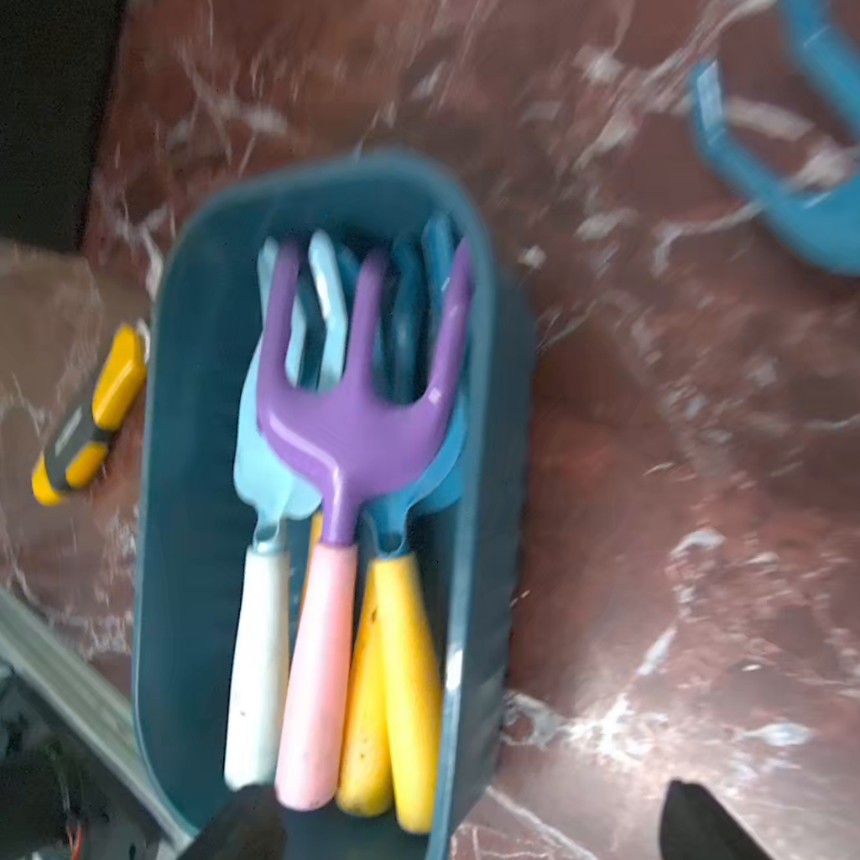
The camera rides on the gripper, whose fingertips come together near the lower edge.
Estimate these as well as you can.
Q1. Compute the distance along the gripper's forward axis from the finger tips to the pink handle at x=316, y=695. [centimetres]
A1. 10.1cm.

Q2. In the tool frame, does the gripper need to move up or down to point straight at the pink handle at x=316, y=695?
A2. Shift down.

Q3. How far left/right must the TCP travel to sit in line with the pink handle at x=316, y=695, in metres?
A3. About 0.060m to the left.

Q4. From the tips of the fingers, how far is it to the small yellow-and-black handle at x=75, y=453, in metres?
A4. Around 0.374m to the small yellow-and-black handle at x=75, y=453.

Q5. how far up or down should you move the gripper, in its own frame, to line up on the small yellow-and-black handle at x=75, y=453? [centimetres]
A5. It's 5.5cm down.

